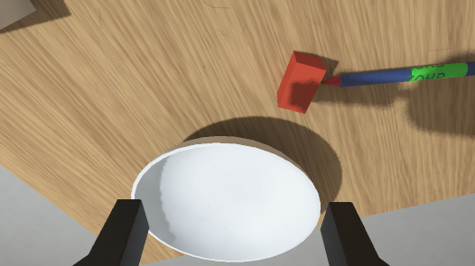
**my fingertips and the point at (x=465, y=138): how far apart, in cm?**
24.9

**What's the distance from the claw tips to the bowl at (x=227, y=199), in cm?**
20.5

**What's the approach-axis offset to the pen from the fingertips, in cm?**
12.5

